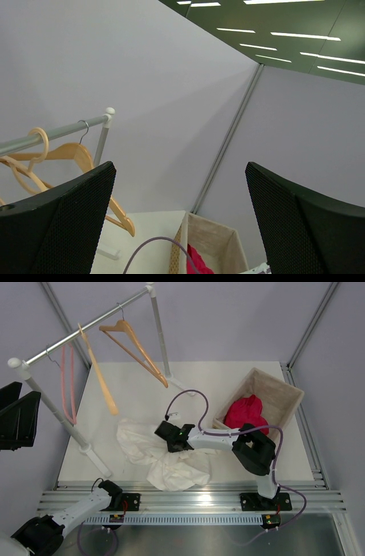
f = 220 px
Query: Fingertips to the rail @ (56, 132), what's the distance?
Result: 396 mm.
